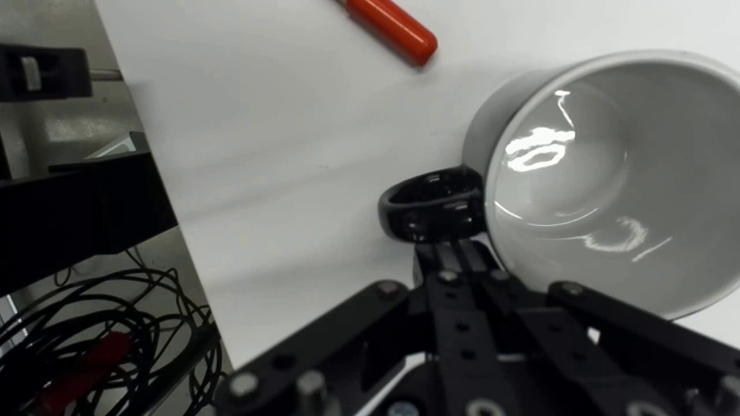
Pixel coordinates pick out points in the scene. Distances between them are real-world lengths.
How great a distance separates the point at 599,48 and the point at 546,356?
0.173 metres

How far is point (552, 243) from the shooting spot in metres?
0.224

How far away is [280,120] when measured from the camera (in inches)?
9.46

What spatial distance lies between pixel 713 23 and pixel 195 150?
27.3 centimetres

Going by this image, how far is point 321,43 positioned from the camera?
225 mm

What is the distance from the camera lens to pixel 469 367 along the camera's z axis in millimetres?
84

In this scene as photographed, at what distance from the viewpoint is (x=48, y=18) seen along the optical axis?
1.129m

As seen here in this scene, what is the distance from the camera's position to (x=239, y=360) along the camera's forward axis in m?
0.288

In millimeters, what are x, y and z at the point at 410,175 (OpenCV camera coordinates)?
(22, -19, 236)

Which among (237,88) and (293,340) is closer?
(293,340)

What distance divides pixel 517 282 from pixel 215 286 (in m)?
0.209

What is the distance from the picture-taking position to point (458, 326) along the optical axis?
9.8 centimetres

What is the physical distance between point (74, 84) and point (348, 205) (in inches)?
5.88

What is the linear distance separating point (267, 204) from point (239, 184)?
2.1 cm

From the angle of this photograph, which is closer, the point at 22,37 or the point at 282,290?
the point at 282,290

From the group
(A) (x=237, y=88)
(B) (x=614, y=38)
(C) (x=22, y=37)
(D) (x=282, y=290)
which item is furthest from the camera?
(C) (x=22, y=37)

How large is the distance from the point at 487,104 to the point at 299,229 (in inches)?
5.02

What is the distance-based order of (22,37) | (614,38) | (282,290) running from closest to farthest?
(614,38)
(282,290)
(22,37)

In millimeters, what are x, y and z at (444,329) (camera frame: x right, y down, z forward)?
(17, 28, 98)

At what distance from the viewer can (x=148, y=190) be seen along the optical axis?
0.414 meters

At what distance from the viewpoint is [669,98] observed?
0.185 m

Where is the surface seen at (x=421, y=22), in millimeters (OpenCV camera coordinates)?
(26, -95, 215)

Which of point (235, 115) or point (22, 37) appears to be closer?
point (235, 115)
